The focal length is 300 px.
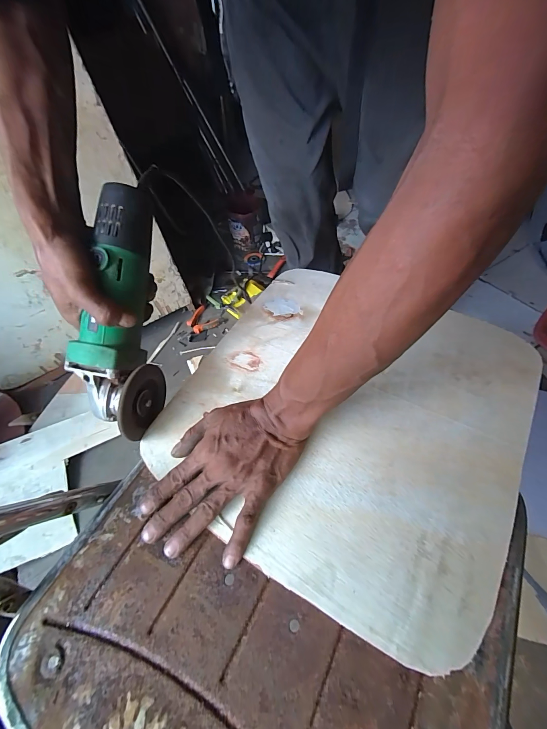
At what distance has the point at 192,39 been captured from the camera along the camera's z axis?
132.4 cm

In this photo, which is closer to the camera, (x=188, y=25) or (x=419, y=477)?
(x=419, y=477)

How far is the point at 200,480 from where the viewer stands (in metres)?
0.29

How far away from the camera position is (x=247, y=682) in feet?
0.73

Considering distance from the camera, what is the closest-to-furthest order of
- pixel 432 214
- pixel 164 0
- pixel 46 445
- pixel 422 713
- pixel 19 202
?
1. pixel 432 214
2. pixel 422 713
3. pixel 19 202
4. pixel 46 445
5. pixel 164 0

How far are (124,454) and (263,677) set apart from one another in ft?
2.29

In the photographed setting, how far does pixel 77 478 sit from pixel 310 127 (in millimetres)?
888

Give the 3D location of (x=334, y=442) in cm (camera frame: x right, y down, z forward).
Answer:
(6.7, 8.6, 32.8)

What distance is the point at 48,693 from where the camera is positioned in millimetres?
226

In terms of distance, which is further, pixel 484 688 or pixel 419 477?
pixel 419 477

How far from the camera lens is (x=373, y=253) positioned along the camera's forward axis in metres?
0.17

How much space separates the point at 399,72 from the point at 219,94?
4.416ft

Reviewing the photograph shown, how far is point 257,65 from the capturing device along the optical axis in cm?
44.7

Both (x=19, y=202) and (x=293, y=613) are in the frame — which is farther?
(x=19, y=202)

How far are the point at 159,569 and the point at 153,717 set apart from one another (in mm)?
94

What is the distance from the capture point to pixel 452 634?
22.6 cm

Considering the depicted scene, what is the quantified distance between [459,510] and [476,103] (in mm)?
300

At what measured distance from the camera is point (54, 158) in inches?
12.16

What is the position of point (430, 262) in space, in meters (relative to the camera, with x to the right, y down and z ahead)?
(0.079, -0.051, 0.155)

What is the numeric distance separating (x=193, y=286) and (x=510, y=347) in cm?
94.7

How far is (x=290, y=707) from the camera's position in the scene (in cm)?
21.3

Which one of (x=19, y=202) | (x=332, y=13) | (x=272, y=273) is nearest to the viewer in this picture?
(x=19, y=202)

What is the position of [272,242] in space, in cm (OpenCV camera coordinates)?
(-0.3, -47.5, 121.9)
